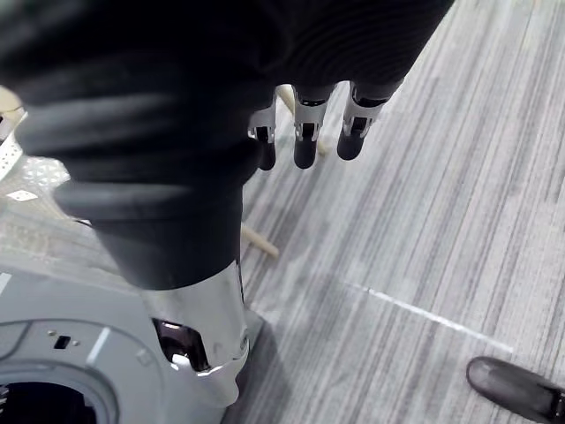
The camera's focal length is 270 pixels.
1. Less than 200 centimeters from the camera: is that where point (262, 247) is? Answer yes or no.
Yes.
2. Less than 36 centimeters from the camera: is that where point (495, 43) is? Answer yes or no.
No.
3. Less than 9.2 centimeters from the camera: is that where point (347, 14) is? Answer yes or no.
Yes.
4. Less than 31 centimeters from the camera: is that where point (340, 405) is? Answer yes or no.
No.
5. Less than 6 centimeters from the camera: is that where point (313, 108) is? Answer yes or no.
No.
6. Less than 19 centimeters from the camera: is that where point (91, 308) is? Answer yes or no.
No.
